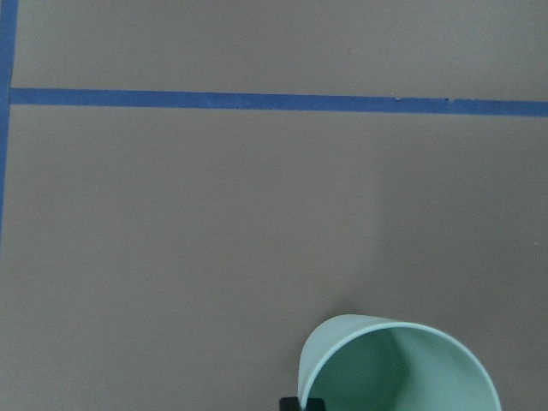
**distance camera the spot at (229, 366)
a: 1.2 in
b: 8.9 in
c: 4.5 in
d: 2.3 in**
b

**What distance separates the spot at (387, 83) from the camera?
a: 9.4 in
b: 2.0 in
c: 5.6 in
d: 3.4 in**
a

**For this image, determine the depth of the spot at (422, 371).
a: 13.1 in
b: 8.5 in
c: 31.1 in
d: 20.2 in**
b

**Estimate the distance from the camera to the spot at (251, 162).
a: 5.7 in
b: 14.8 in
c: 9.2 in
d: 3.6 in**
c

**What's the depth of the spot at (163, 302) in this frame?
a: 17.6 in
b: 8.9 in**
b

